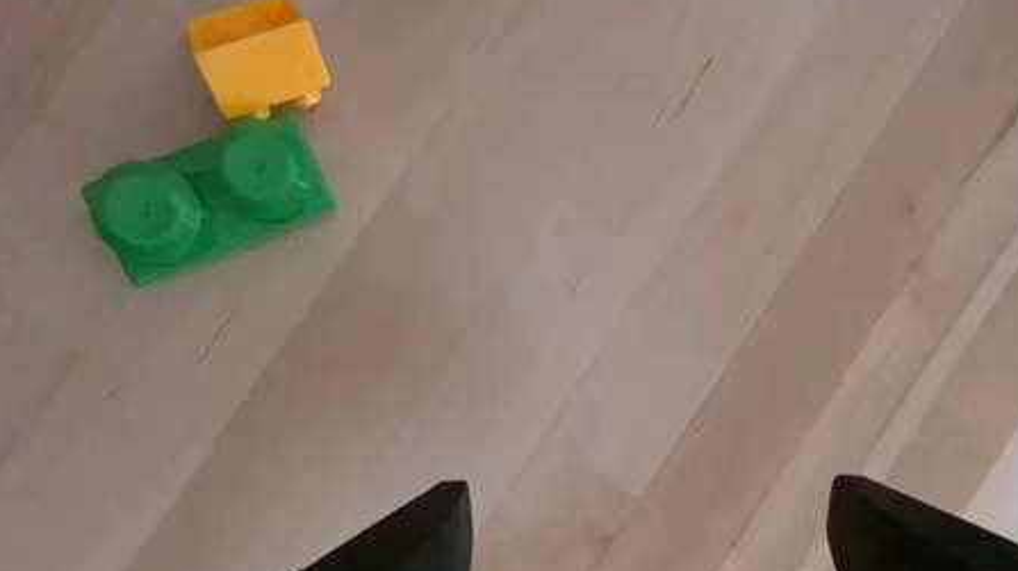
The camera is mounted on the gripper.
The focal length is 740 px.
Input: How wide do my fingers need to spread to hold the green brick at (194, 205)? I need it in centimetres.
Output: The green brick at (194, 205) is approximately 3.1 centimetres in width.
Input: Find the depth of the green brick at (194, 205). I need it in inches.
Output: The green brick at (194, 205) lies at roughly 7.9 inches from the camera.
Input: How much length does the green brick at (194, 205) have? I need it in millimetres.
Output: The maximum extent of the green brick at (194, 205) is roughly 60 millimetres.
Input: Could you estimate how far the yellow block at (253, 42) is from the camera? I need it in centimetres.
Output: The yellow block at (253, 42) sits 20.0 centimetres from the camera.
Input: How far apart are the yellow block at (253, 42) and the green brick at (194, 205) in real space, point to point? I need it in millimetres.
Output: In the real scene, the yellow block at (253, 42) and the green brick at (194, 205) are separated by 47 millimetres, point to point.
